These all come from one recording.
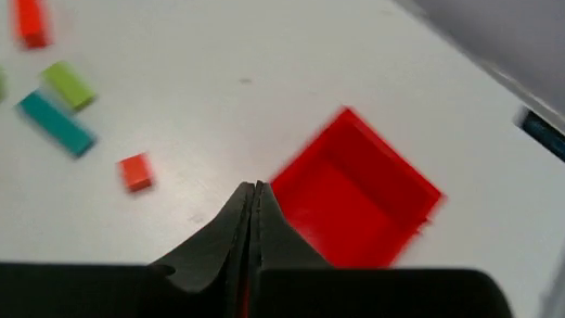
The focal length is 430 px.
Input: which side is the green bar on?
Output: left
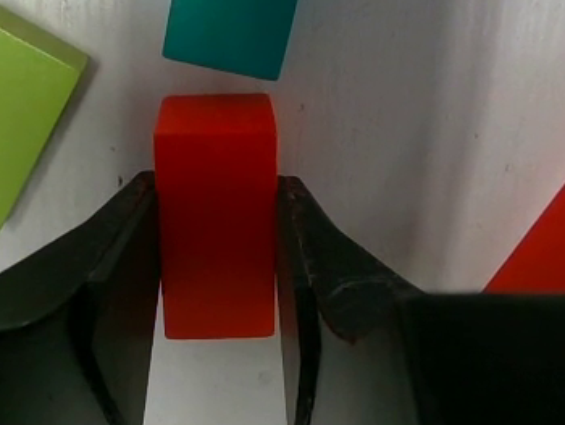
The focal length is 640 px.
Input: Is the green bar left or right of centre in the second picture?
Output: left
